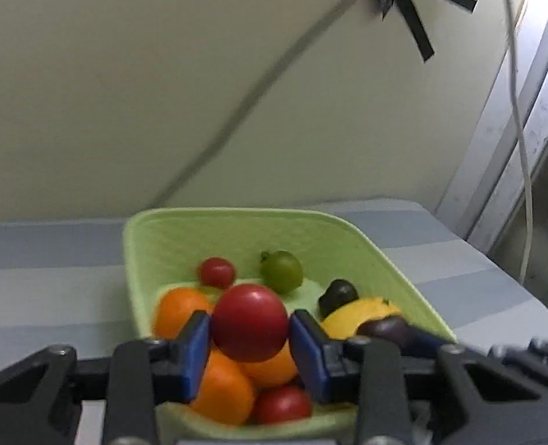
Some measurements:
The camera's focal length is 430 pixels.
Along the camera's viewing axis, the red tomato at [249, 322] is 14.4cm out.
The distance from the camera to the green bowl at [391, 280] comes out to 29.1cm.
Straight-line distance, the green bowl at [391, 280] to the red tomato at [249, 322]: 17.2cm.
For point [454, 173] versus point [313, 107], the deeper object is point [454, 173].
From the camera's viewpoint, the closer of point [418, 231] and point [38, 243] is point [38, 243].
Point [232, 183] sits 41.4cm from the camera.
